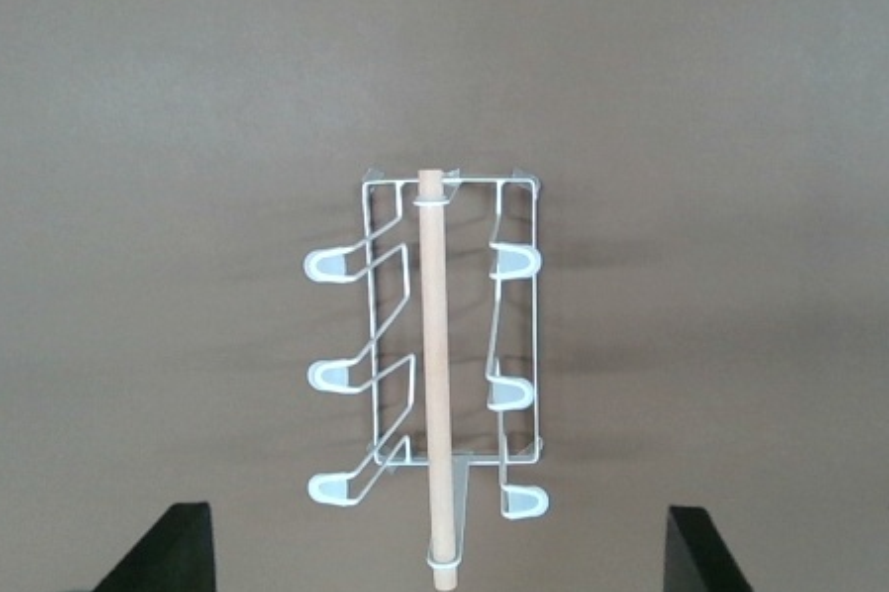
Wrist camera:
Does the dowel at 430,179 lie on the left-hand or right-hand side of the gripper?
left
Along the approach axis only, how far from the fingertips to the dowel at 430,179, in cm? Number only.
26.4
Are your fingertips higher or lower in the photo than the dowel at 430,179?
lower
